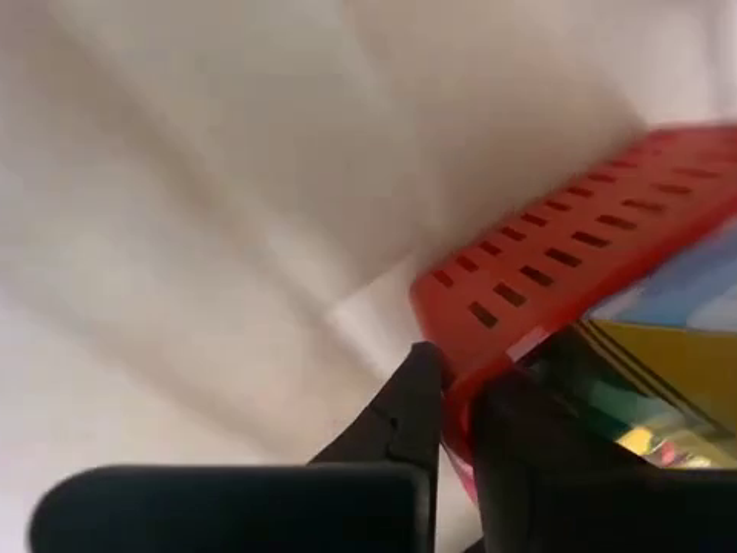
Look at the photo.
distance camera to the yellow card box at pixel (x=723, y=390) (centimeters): 6
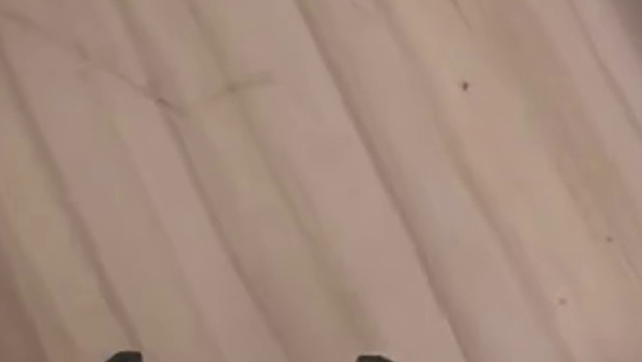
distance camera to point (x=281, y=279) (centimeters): 21
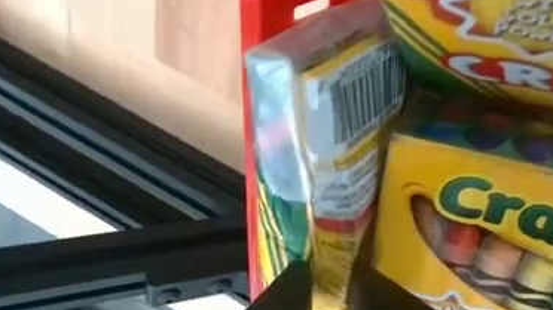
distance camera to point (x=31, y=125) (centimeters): 24
